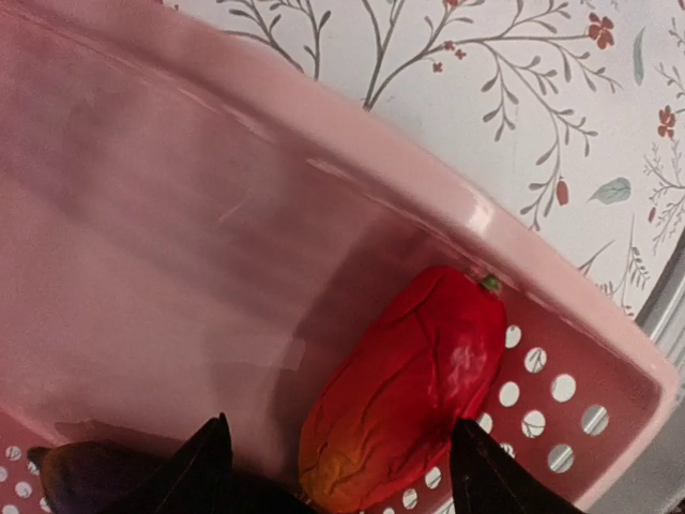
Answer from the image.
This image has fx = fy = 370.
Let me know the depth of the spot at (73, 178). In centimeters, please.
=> 10.4 centimeters, roughly.
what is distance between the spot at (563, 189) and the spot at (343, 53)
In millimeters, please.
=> Roughly 101 millimeters in a straight line.
